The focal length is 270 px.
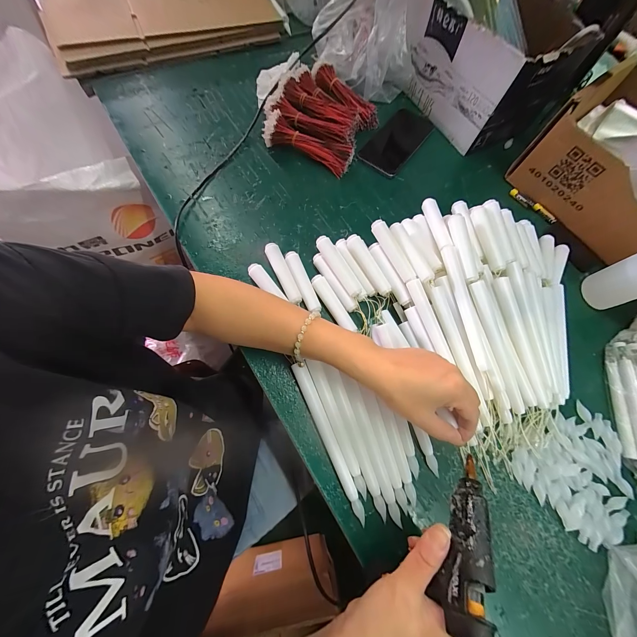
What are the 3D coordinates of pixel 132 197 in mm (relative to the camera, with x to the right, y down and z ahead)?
(-342, -224, 493)

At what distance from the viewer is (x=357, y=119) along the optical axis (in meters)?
0.44

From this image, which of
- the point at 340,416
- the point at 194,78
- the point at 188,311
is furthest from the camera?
the point at 194,78

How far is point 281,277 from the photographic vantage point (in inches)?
14.45

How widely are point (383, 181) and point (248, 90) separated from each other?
0.32m

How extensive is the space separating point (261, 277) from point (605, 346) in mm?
476

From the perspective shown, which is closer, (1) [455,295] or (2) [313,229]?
(1) [455,295]

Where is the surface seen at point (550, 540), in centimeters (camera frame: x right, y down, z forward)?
(24.5, 23.4, 28.2)

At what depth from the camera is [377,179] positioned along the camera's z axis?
431 mm

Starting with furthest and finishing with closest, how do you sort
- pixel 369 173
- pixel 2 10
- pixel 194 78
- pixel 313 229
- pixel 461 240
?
pixel 2 10 > pixel 194 78 > pixel 369 173 > pixel 313 229 > pixel 461 240

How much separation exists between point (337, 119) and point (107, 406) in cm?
49.1

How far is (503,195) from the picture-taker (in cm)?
44.4

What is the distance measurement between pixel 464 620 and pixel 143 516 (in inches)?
10.20

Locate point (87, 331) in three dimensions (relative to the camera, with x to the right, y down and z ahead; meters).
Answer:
(-0.171, 0.010, 0.199)

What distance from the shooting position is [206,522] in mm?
358

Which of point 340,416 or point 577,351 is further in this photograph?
point 577,351

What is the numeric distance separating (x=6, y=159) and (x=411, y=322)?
77.3 centimetres

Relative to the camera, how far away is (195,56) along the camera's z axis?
0.48 meters

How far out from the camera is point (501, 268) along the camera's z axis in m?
0.33

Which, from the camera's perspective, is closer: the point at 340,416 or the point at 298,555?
the point at 340,416

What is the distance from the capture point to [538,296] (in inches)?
13.18

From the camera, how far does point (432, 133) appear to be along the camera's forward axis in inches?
18.73

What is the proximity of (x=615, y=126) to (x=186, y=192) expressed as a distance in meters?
0.64
